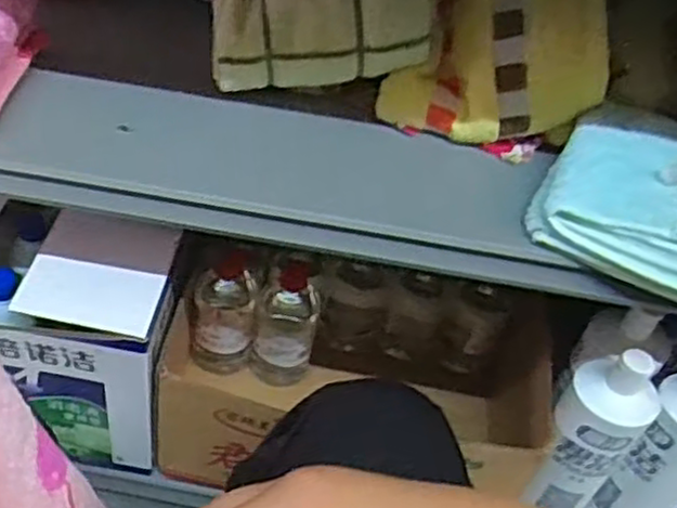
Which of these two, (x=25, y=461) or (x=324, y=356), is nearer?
(x=25, y=461)

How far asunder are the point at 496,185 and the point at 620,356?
18.9 centimetres

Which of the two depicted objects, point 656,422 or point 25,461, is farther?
point 656,422

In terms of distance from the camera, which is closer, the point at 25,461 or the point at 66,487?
the point at 25,461

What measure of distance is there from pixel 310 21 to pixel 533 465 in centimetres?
45.2

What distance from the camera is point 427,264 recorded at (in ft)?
2.10

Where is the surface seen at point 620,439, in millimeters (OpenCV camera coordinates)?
(244, 165, 708)

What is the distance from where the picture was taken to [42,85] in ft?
2.14

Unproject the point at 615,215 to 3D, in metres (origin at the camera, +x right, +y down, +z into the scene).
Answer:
(0.193, -0.024, 0.593)

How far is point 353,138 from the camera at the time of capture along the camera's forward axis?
666mm

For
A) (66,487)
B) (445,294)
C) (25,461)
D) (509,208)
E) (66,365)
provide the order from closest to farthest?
1. (25,461)
2. (66,487)
3. (509,208)
4. (66,365)
5. (445,294)

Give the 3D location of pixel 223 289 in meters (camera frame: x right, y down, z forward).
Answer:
(-0.133, 0.042, 0.883)

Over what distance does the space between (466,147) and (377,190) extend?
0.10 m

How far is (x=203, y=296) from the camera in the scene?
87.3 cm

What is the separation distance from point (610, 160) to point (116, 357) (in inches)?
17.39

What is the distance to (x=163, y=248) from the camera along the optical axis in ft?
2.47

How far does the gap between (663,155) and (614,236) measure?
3.63 inches

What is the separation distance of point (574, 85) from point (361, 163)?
17.3 centimetres

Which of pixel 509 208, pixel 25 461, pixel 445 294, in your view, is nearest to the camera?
pixel 25 461

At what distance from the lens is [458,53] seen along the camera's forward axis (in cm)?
69.2

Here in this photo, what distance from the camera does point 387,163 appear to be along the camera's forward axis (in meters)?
0.66

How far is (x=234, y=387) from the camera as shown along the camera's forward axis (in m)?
0.98

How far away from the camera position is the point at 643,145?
2.125 ft
